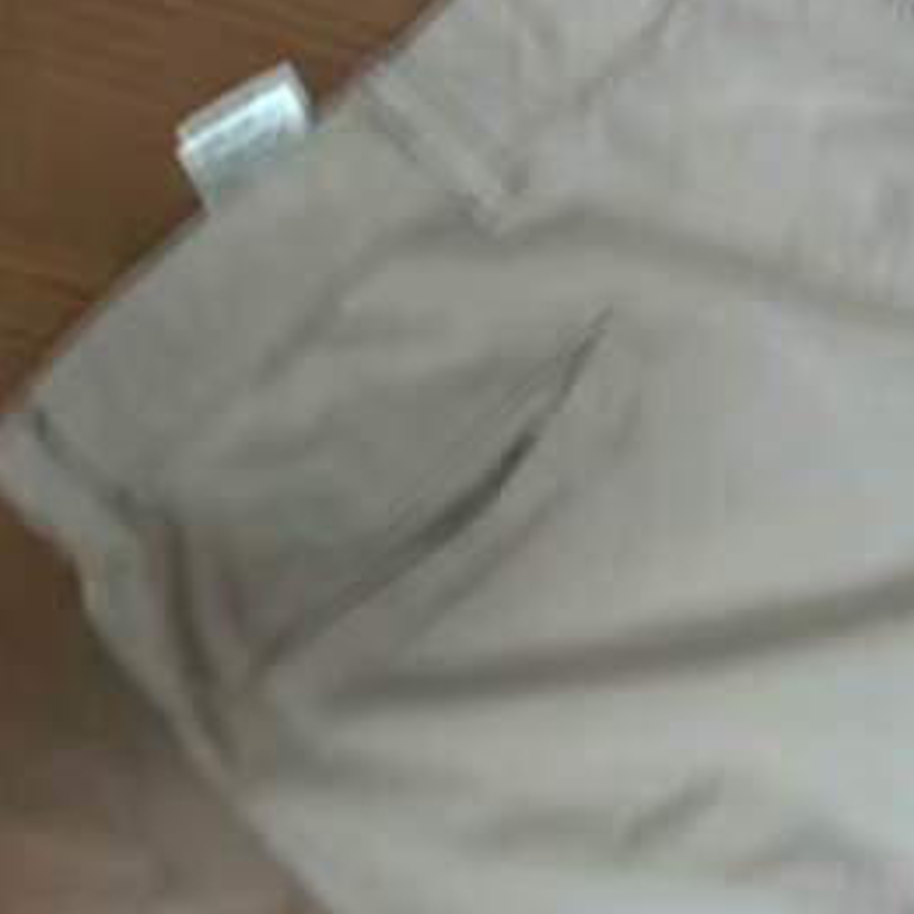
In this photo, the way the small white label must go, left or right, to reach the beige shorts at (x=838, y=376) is right.
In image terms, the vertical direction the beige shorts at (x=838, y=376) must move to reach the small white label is up.
